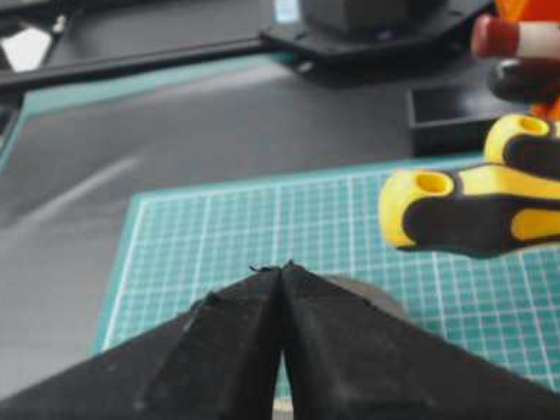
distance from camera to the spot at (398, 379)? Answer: 8.8 cm
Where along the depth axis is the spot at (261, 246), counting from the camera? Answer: 53.7 cm
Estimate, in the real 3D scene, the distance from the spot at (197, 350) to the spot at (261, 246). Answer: 43.5 cm
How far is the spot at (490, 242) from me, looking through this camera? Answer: 28.8 cm
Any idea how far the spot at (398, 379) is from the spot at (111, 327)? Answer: 43.0 cm
